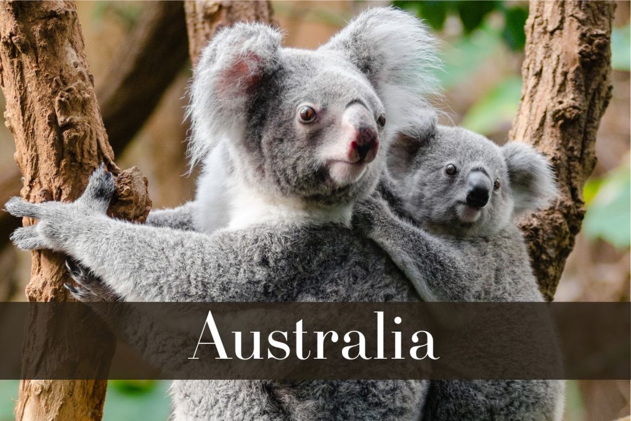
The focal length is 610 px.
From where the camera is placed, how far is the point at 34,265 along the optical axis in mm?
2750

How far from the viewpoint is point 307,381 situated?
9.06 ft

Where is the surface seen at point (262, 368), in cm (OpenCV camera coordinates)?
(-23, 70, 272)

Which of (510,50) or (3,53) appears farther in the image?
(510,50)

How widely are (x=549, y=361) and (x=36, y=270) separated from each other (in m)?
2.52

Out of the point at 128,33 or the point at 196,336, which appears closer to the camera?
the point at 196,336

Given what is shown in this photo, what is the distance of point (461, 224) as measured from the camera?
3.24 meters

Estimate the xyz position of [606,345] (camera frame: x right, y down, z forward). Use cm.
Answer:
(372, 173, 784)

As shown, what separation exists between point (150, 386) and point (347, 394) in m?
3.15

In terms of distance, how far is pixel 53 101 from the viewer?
2.71 m

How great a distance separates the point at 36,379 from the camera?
2.65 metres

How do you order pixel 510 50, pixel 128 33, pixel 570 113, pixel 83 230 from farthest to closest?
pixel 128 33
pixel 510 50
pixel 570 113
pixel 83 230

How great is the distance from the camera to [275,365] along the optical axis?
2.72m

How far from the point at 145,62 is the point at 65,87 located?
248 centimetres

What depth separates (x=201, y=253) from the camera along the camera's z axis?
2.66 metres

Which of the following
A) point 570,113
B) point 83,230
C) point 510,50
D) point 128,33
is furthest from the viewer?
point 128,33

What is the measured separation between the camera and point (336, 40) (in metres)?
3.17

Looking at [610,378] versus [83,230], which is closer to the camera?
[83,230]

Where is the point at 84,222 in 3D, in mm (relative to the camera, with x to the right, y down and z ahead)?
(-989, 50, 2615)

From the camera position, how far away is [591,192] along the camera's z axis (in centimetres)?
577

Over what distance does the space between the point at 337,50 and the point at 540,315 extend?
1.74m

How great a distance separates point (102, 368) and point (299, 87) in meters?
1.54

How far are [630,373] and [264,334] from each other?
19.3 feet
